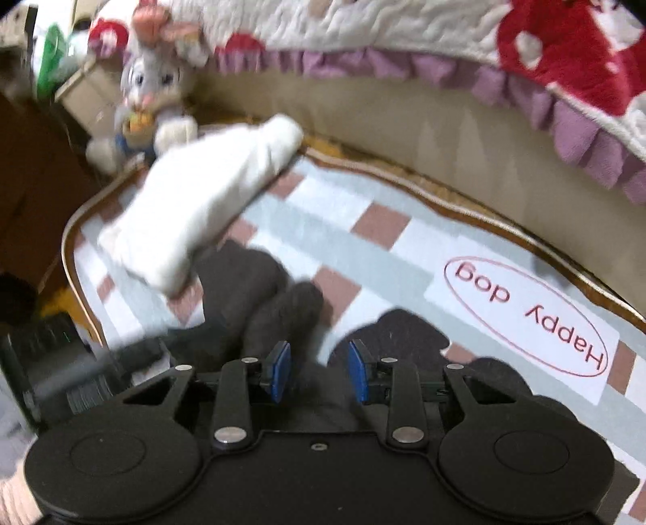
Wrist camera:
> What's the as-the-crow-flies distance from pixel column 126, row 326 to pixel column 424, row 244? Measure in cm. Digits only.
54.4
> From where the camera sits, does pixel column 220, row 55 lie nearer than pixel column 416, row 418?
No
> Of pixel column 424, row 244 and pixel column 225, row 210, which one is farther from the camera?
pixel column 225, row 210
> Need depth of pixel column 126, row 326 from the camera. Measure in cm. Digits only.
47.8
